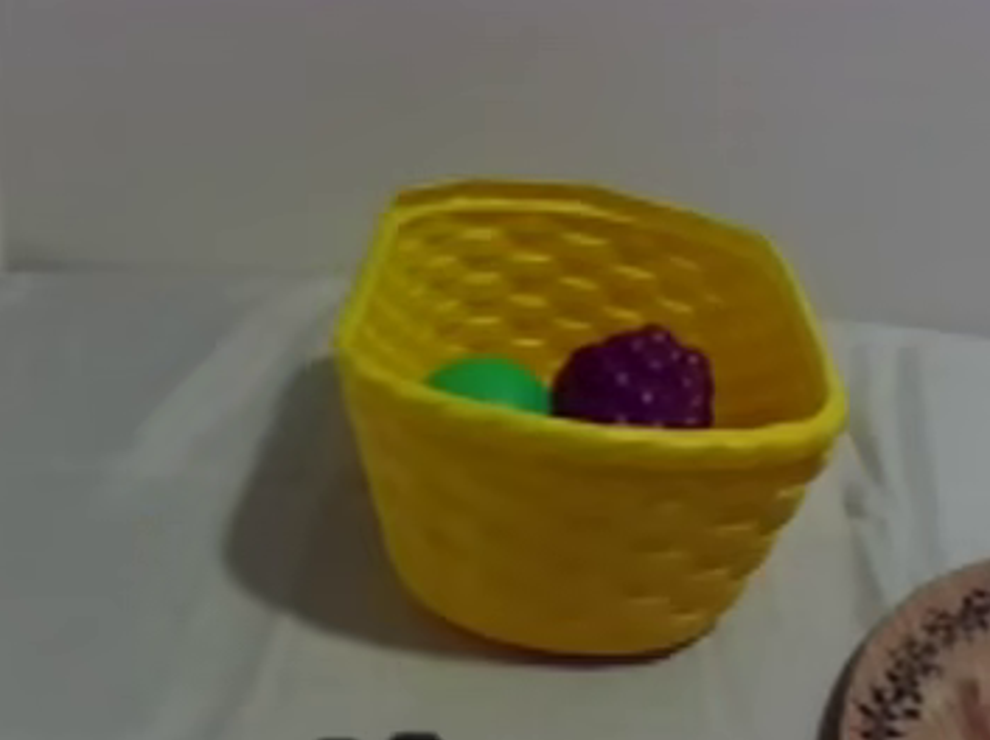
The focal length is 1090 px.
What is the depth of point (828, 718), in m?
0.368
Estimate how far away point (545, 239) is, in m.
0.531
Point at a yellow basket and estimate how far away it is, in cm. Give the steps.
Position in the image: (576, 531)
Edges: (337, 360), (806, 481)
Apparent size = sqrt((806 - 337)**2 + (481 - 360)**2) = 484 px
Real size ~ 16.8 cm
Distance from the camera = focal length * real size / apparent size = 1090 * 16.8 / 484 = 37.8 cm
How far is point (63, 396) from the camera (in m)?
0.580
